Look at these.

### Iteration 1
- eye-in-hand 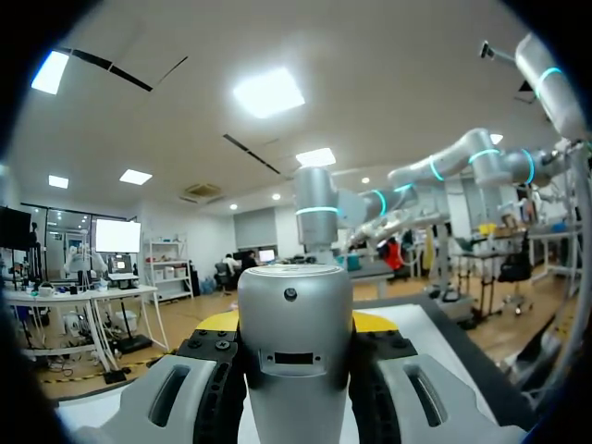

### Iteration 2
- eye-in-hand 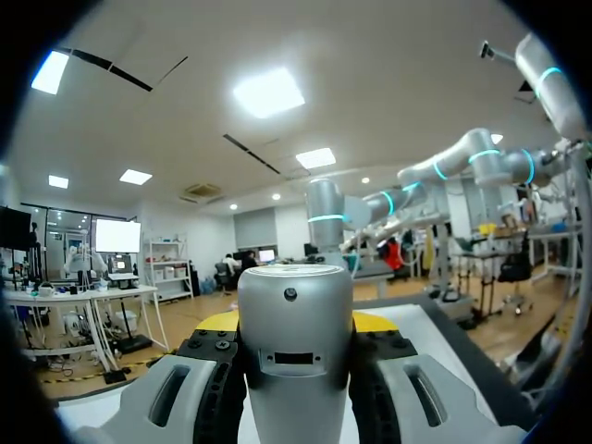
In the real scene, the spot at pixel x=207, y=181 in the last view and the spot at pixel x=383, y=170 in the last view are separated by 3.79 m, point to point.
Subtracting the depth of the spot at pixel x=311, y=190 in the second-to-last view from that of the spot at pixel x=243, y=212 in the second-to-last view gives 5.46 m.
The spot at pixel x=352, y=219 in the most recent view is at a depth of 0.57 m.
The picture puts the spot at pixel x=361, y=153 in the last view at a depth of 3.28 m.
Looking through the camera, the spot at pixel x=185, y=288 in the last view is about 4.38 m away.
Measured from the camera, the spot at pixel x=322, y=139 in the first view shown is 2.78 m away.
